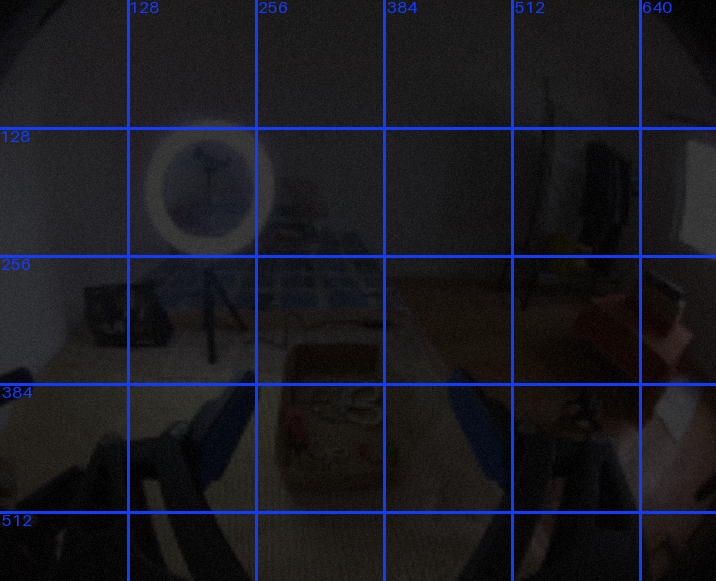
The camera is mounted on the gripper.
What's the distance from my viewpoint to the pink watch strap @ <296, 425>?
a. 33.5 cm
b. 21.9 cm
a
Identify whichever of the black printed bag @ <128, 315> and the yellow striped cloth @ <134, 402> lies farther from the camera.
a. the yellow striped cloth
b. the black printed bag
b
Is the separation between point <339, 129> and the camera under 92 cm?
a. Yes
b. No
b
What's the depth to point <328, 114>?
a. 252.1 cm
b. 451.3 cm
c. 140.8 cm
c
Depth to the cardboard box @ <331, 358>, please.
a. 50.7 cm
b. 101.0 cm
a
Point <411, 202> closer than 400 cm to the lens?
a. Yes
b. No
a
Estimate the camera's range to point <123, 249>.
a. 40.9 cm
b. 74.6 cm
b
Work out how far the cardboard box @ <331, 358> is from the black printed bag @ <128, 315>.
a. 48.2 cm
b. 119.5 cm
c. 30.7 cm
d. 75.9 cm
a
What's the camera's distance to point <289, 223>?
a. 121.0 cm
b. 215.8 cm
a
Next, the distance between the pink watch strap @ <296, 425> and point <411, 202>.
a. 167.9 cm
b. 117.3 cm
a
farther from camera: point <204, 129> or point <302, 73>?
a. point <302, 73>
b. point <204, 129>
a
